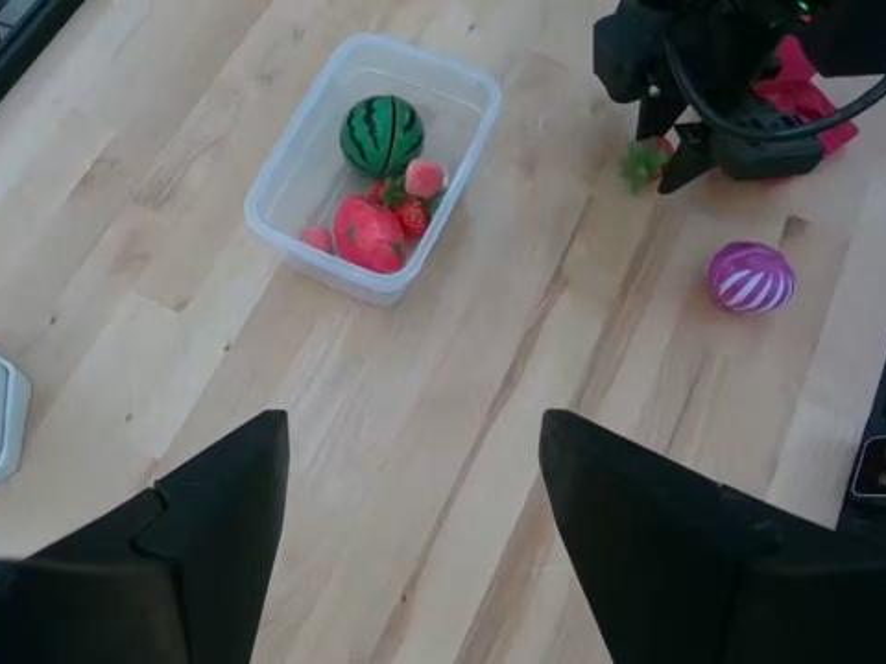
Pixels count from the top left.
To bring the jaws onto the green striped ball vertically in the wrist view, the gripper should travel 52 millimeters up.
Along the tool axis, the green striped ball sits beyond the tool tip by 349 millimeters.
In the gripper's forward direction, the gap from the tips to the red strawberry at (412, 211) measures 339 millimeters.
